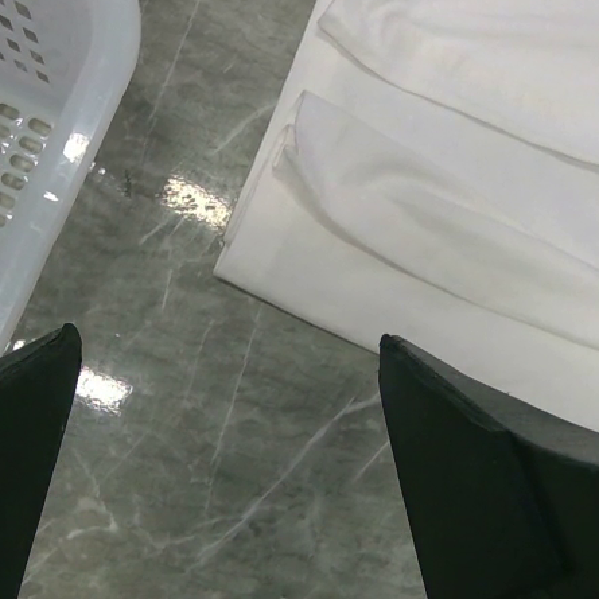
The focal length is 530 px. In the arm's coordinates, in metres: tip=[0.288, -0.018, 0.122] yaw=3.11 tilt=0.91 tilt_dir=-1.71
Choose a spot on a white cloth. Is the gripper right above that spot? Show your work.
White cloth: pixel (553, 49)
Spot straight below the gripper: (206, 321)
Gap right in the image ~ 0.180 m
Gap up in the image ~ 0.145 m
Image right, in the arm's axes = (cos(yaw), sin(yaw)) = (cos(3.11), sin(3.11)) = (-1.000, 0.032)
Image up, in the arm's axes = (-sin(yaw), cos(yaw)) = (-0.032, -1.000)
Move = gap right * image right + gap up * image up = 0.180 * (-1.000, 0.032) + 0.145 * (-0.032, -1.000) = (-0.185, -0.139) m
Goal = tip + move = (0.288, -0.018) + (-0.185, -0.139) = (0.103, -0.157) m
Distance to move = sqrt((-0.185)**2 + (-0.139)**2) = 0.231 m
Lined up (within 0.02 m)? 0.231 >= 0.02, so no
